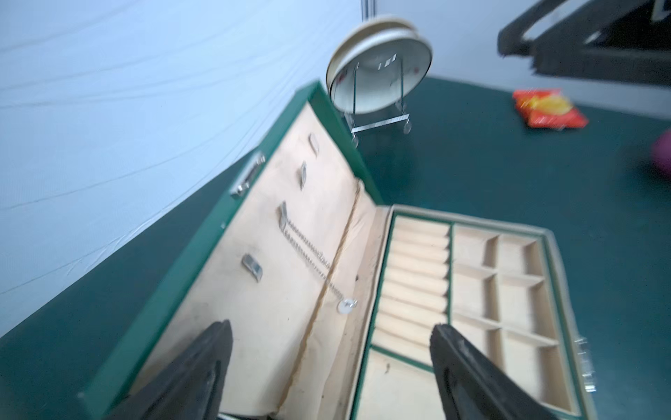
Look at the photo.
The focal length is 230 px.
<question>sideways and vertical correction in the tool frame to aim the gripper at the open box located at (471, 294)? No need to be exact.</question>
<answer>You'd move 15 cm right and 11 cm down.</answer>
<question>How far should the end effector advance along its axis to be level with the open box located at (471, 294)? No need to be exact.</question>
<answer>Still 12 cm.</answer>
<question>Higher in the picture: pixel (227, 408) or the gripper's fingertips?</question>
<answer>The gripper's fingertips are higher in the picture.</answer>
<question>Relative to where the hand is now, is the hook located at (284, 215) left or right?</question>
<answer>Left, as far as I can tell.</answer>
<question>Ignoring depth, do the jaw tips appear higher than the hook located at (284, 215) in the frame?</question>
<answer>No.</answer>
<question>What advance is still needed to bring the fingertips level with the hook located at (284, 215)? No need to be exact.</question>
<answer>About 9 cm.</answer>
